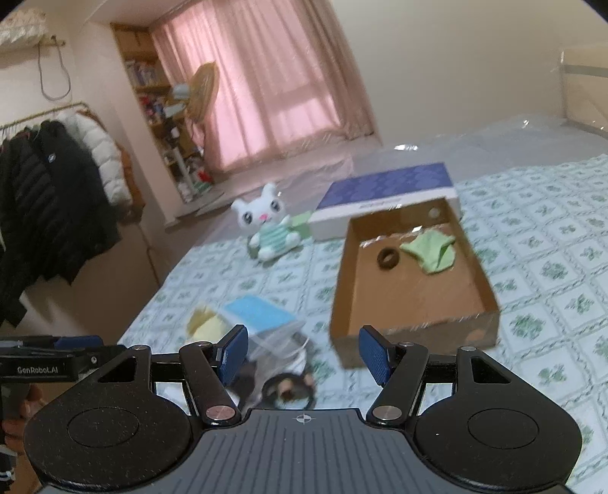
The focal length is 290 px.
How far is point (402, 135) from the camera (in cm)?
125.5
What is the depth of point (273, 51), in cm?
169.8
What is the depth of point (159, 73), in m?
1.85
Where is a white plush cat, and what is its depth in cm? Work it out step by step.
Position in the image: (265, 218)
Edge pixels: (254, 199), (281, 255)
Span in pixels = √((281 - 254)² + (255 - 199)²) = 62 px
Physical span ≈ 15.3 cm
Depth = focal length · physical span / span in pixels = 290 · 15.3 / 62 = 71.6 cm
